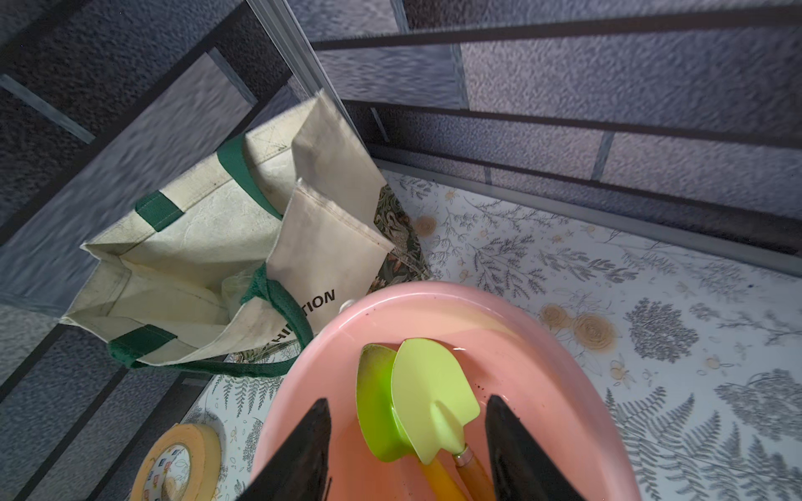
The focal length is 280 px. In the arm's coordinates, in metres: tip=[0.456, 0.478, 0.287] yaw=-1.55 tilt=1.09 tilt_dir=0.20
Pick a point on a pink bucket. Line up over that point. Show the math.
Pink bucket: pixel (433, 294)
Where the gripper would land: (485, 442)
Error right in the image: about -0.004 m
Error up in the image: about 0.072 m
Image right, in the arm's axes = (cos(yaw), sin(yaw)) = (cos(-1.55), sin(-1.55)) = (0.021, -1.000)
Image up, in the arm's axes = (-sin(yaw), cos(yaw)) = (1.000, 0.021)
Move = error right * image right + error up * image up = -0.004 * (0.021, -1.000) + 0.072 * (1.000, 0.021) = (0.072, 0.006) m
Target = tip + move = (0.456, 0.478) + (0.072, 0.006) = (0.528, 0.484) m
Length of the move = sqrt(0.072^2 + 0.006^2) = 0.072 m
Lined up before the move (within 0.02 m)? 0.072 >= 0.02, so no
